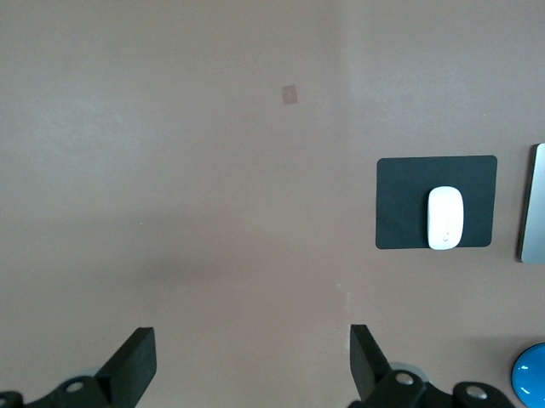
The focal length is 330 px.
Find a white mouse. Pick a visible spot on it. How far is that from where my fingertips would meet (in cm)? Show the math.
Where the fingertips would meet: pixel (254, 332), depth ~ 16.4 cm
White mouse: pixel (445, 203), depth ~ 55.6 cm
Ahead = object depth - fingertip depth = 55.6 - 16.4 = 39.2 cm
Right of the fingertips ~ 29.9 cm
Down from the fingertips ~ -6.9 cm
Total distance = sqrt(ahead**2 + right**2 + down**2) = sqrt(39.2**2 + 29.9**2 + (-6.9)**2) = 49.8 cm
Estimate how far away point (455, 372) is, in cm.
63.2
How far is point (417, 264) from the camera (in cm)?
59.7
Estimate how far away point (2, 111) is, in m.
0.558
